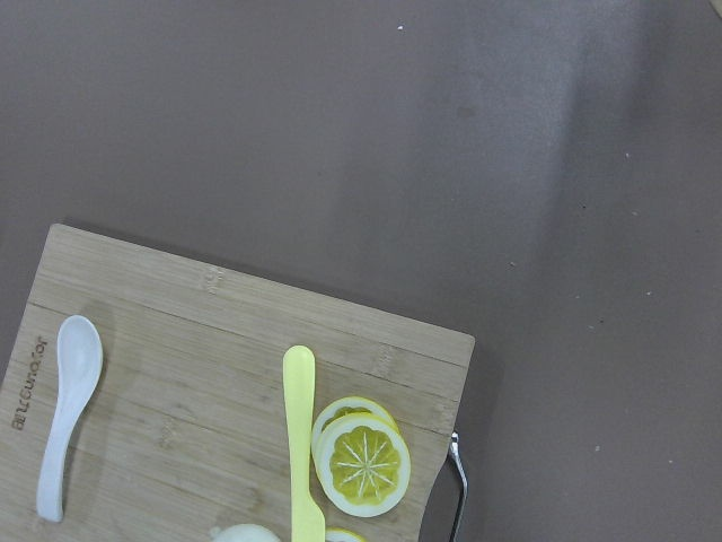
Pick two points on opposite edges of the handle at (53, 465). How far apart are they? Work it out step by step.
Actual size ≈ 6.9 cm
Edge pixels: (48, 520), (58, 427)
Apparent size = sqrt((58 - 48)^2 + (520 - 427)^2) = 94 px
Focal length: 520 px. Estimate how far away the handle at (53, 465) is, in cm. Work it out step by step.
Distance from the camera = focal length * actual size / apparent size = 520 * 6.9 / 94 = 38.2 cm
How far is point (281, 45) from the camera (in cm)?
40.0
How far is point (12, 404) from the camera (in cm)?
39.0
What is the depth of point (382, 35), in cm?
38.6
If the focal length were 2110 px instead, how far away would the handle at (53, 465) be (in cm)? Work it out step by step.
Distance from the camera = focal length * actual size / apparent size = 2110 * 6.9 / 94 = 154.9 cm
